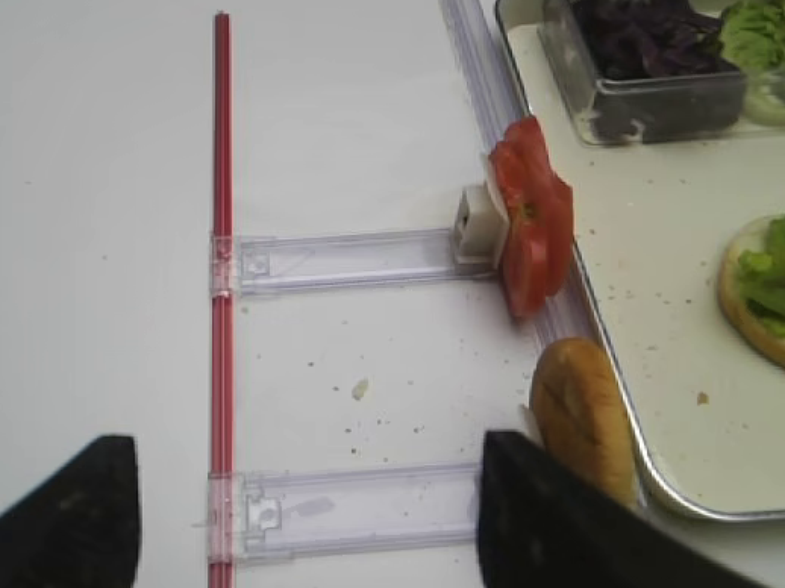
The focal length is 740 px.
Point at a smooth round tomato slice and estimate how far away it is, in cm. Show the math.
Pixel: (526, 250)
Edges: (525, 217), (525, 317)
Apparent span = 317 - 217 = 100 px
True span ≈ 4.8 cm
Depth = focal length · true span / apparent span = 740 · 4.8 / 100 = 35.5 cm
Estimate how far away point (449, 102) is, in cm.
47.6
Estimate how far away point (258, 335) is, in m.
0.39
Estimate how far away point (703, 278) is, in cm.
39.3
